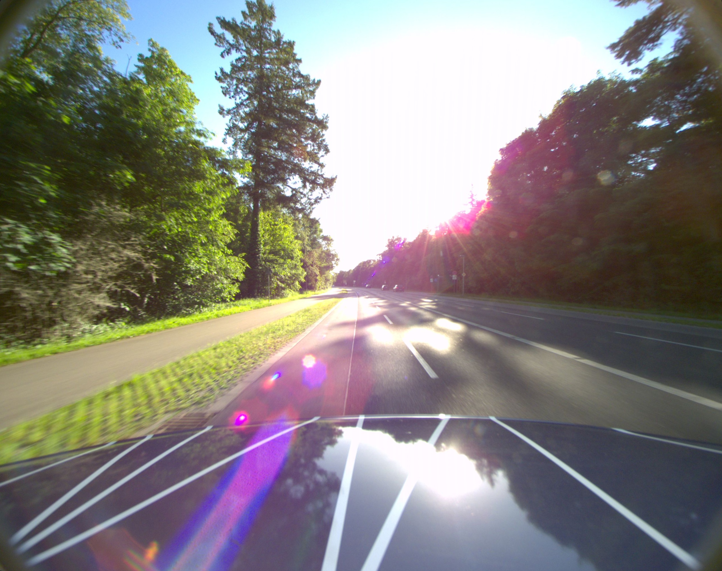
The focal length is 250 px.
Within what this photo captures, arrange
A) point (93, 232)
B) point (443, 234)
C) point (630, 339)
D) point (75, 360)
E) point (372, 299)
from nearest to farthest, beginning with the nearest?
point (75, 360), point (630, 339), point (93, 232), point (372, 299), point (443, 234)

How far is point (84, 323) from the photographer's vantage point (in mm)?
7425

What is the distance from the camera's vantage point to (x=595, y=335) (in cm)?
746

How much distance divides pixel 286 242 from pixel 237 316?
66.3 ft

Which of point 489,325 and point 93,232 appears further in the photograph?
point 489,325

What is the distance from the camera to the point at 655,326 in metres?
8.69

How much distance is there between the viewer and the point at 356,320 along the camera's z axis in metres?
12.0

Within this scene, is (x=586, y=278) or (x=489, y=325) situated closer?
(x=489, y=325)

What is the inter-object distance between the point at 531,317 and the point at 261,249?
21.5m

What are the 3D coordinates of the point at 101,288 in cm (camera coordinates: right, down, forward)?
(-759, 1, 738)

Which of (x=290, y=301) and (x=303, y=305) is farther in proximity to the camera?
(x=290, y=301)

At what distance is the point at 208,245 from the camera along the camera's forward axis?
498 inches

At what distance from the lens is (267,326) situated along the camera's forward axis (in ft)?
33.2

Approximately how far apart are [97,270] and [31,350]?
2.41 m

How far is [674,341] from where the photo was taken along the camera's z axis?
6504 mm

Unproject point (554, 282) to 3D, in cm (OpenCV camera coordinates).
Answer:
(1581, -52, 2092)

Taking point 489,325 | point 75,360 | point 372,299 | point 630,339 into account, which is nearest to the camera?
point 75,360

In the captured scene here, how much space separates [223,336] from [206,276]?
7459mm

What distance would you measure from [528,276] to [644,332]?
15312 mm

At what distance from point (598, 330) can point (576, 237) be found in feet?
56.5

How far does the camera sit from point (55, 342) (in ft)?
21.0

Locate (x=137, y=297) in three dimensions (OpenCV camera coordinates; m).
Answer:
(-9.28, 0.38, 10.46)

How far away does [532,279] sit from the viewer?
860 inches
